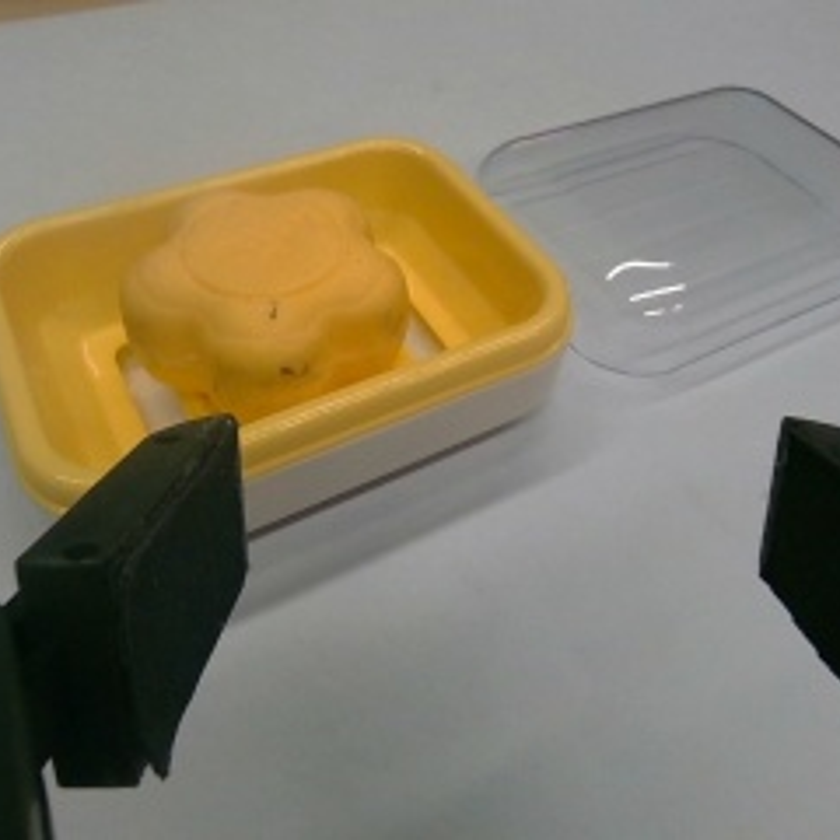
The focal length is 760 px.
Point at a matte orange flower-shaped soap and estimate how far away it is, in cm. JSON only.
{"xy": [264, 299], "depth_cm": 16.1}
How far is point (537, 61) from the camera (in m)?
0.338
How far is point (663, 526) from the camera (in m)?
0.188
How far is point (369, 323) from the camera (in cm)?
17.0
